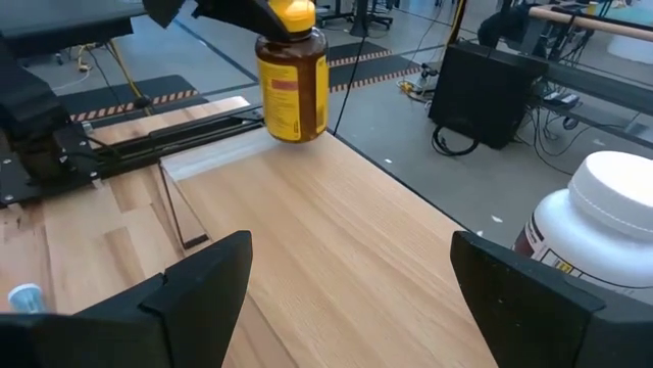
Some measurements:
Tell me where the white bottle is, measured from the fingertips: x, y, z in cm, camera axes x right, y down, z forward.
Answer: (12.8, 0.8, 6.4)
